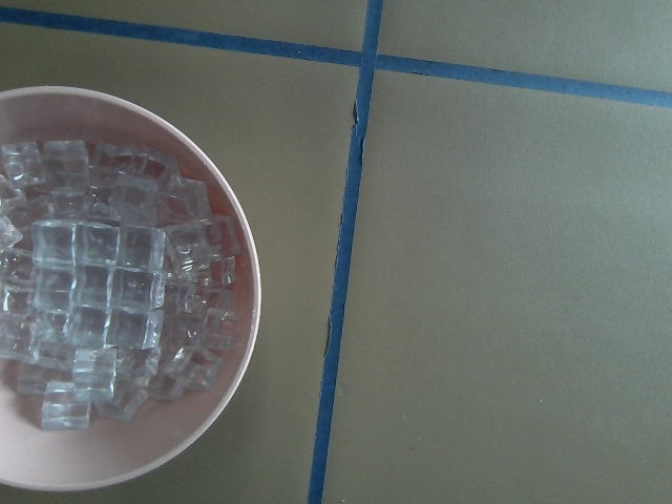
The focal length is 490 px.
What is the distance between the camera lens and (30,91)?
23.4 centimetres

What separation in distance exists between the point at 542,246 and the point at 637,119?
4.36 inches

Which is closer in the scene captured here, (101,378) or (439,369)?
(101,378)

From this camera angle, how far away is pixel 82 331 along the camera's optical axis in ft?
0.933

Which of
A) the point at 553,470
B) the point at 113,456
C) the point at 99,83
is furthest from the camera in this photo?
the point at 553,470

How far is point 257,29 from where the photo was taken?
1.080 feet

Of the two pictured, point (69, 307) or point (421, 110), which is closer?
point (69, 307)

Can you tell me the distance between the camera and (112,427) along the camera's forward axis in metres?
0.286

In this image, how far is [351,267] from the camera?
1.111 ft

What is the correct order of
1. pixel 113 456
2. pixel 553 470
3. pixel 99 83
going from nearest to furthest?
pixel 113 456
pixel 99 83
pixel 553 470

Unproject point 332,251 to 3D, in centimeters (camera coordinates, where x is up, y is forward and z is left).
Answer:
(-0.1, 33.8, 0.3)

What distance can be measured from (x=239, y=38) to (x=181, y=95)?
0.055 metres

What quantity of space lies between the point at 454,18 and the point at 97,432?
0.348 metres

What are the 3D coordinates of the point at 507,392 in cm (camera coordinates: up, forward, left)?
(-10.1, 34.6, -12.1)

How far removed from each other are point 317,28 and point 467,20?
0.337 ft

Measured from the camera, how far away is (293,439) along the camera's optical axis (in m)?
0.344

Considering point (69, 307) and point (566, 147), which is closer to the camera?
point (69, 307)

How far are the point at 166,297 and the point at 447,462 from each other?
0.744 ft

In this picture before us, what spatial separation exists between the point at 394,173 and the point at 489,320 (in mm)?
124

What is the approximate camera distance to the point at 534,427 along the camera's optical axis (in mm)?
348

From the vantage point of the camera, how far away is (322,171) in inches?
13.17

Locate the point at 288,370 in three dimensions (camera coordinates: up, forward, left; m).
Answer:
(-0.084, 0.341, 0.034)

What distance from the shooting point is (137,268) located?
0.279m
